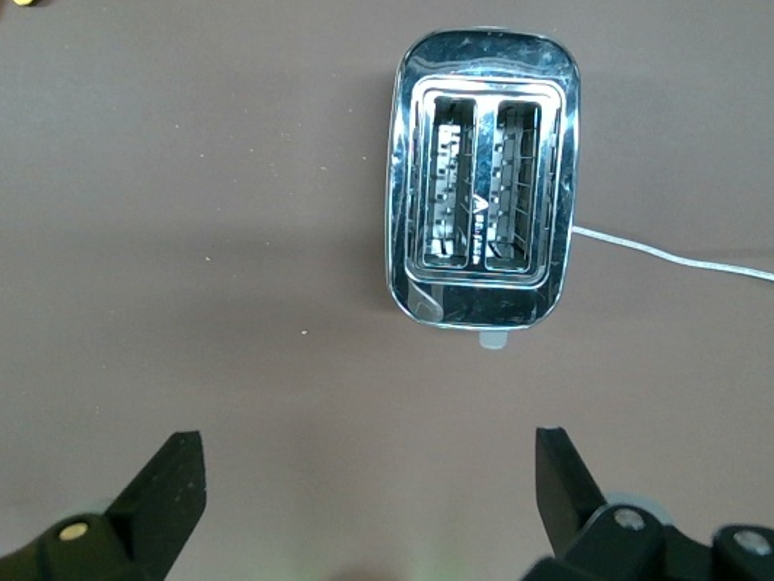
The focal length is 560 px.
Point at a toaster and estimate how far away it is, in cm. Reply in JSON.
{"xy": [485, 196], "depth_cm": 46.2}
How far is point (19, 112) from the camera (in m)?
0.647
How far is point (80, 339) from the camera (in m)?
0.682
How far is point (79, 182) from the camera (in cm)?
65.5
